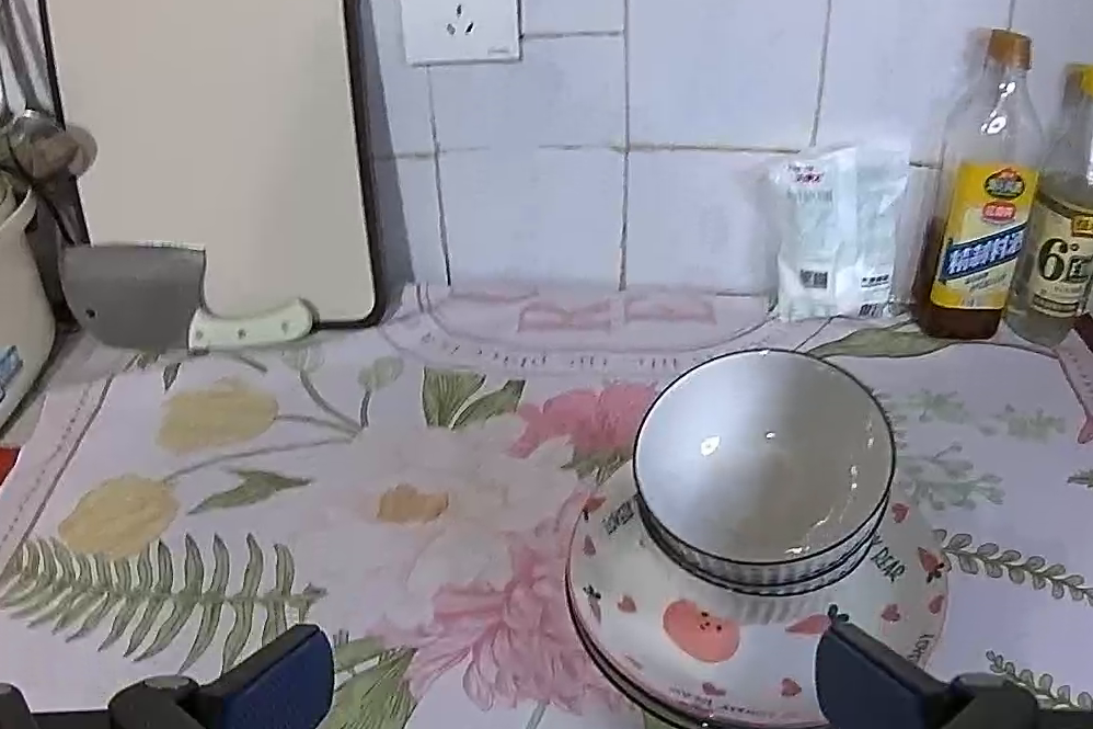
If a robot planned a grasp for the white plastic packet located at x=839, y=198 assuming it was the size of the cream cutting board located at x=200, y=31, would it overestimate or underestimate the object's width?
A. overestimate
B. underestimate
A
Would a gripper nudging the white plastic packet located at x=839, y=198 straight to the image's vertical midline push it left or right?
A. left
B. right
A
